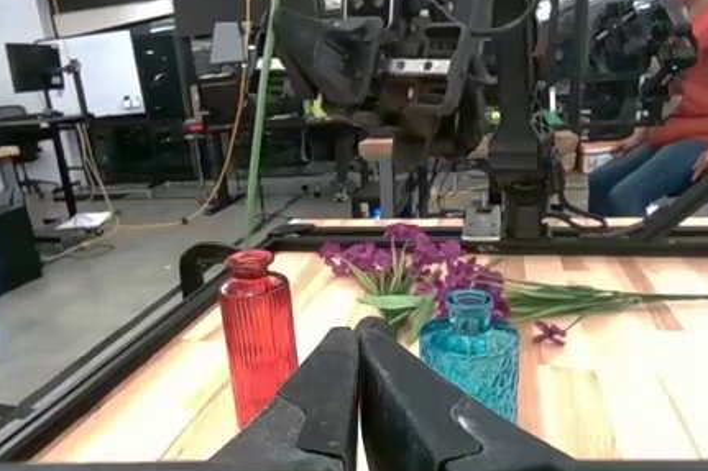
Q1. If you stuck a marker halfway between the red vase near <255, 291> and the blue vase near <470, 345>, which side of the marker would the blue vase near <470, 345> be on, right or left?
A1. Right.

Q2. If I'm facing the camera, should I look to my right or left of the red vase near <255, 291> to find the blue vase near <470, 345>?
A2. Left.

